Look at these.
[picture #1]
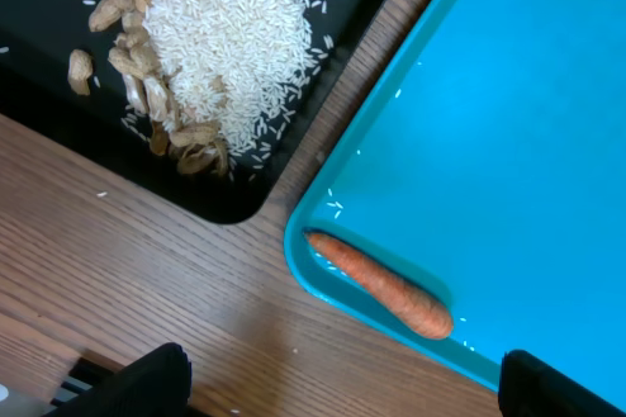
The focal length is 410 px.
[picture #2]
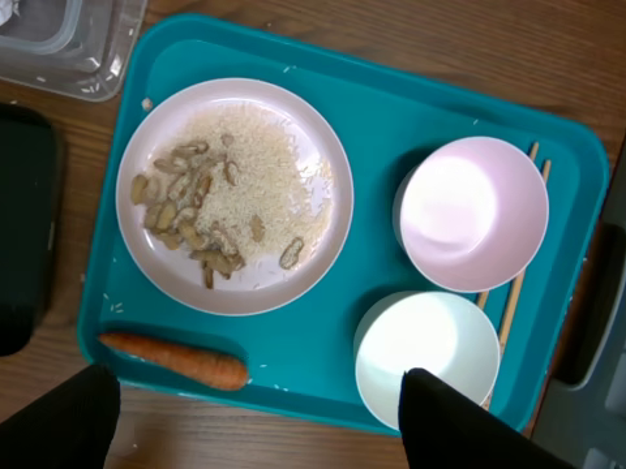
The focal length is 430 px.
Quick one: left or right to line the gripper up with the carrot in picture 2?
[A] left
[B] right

[A] left

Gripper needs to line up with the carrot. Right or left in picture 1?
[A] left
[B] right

[B] right

